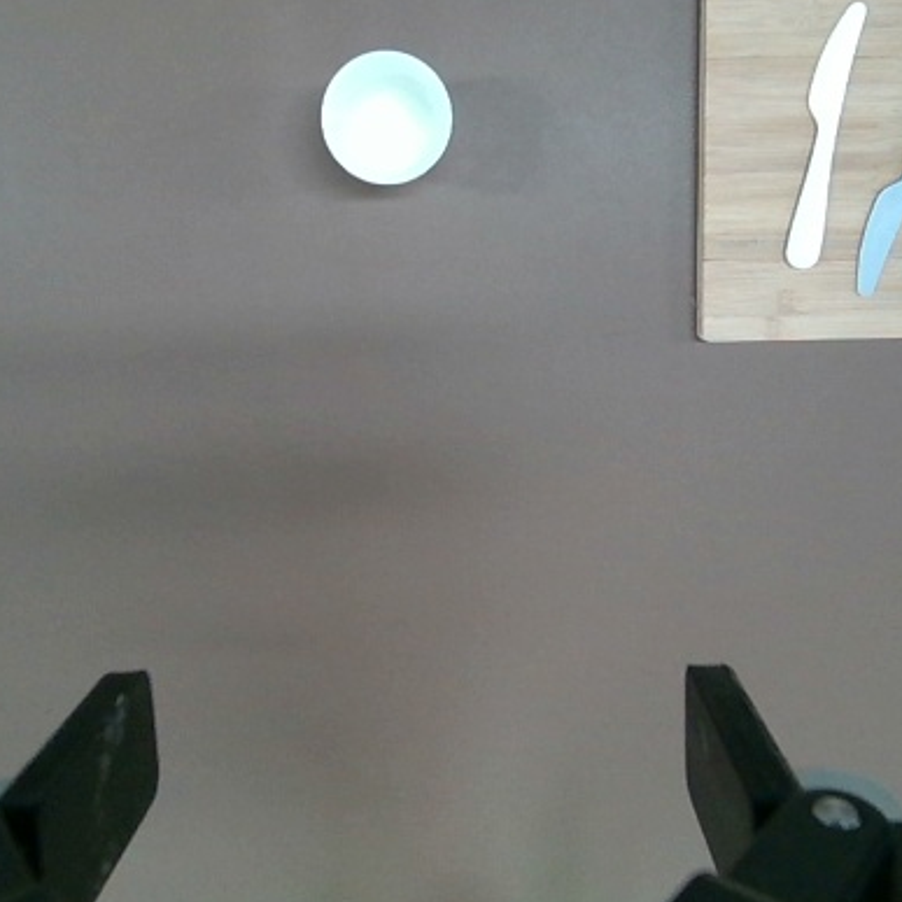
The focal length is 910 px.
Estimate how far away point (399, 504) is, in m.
0.645
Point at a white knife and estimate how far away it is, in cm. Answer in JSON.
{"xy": [828, 89], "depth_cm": 58.7}
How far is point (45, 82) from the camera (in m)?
0.600
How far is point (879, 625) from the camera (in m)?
0.660
